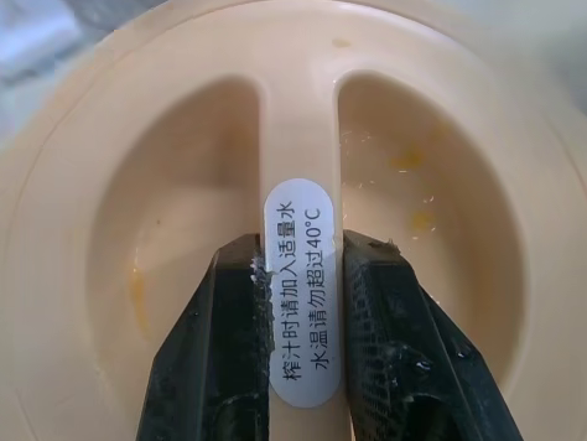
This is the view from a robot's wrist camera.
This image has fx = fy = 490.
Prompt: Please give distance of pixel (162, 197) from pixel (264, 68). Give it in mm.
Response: Straight line: 38 mm.

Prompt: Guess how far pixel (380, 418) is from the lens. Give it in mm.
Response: It's 67 mm away.

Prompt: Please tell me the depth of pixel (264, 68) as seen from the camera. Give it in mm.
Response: I'd say 106 mm.

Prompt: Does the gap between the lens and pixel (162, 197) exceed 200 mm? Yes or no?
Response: no

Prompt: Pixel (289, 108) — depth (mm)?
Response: Around 102 mm.

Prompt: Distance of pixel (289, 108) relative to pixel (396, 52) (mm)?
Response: It's about 32 mm.

